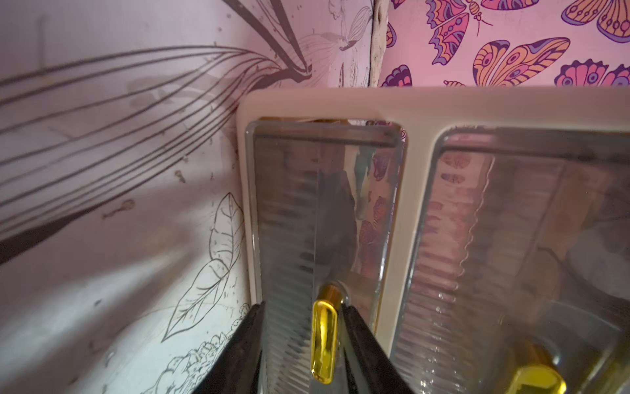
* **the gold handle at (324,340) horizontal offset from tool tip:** 9 millimetres right
